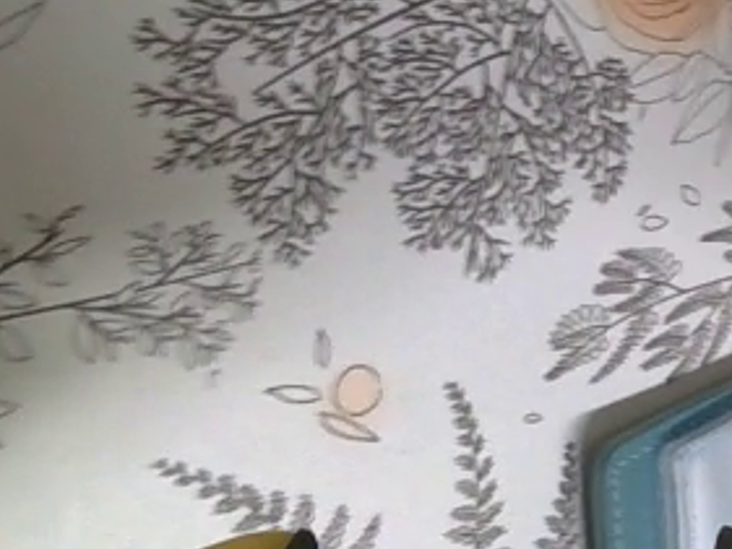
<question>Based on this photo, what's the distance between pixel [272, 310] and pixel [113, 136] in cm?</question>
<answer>3.0 cm</answer>
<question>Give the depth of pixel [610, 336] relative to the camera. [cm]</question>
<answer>16.7 cm</answer>
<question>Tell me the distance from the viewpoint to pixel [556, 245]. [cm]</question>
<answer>15.8 cm</answer>
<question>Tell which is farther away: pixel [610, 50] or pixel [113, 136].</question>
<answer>pixel [610, 50]</answer>
